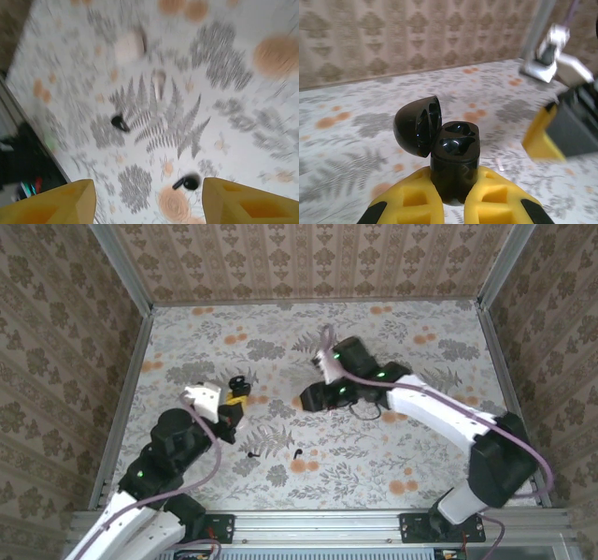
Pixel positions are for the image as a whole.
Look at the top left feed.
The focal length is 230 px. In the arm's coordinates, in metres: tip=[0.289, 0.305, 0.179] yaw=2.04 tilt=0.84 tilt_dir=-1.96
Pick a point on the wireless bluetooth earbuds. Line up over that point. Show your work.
Wireless bluetooth earbuds: pixel (186, 183)
Where the gripper would land: (245, 158)
Gap right in the picture ≈ -0.062 m
Gap up in the picture ≈ -0.028 m
Picture right, in the arm's axes = (cos(yaw), sin(yaw)) = (cos(2.04), sin(2.04)) = (-0.452, 0.892)
Picture up, in the arm's axes = (-sin(yaw), cos(yaw)) = (-0.892, -0.452)
Move = gap right · picture right + gap up · picture up = -0.062 · (-0.452, 0.892) + (-0.028) · (-0.892, -0.452) = (0.053, -0.043) m
Target = tip + move = (0.289, 0.305) + (0.053, -0.043) = (0.342, 0.262) m
Length of the move = √(0.053² + (-0.043)²) = 0.068 m
Lined up before moving (within 0.02 m)? 0.068 ≥ 0.02, so no
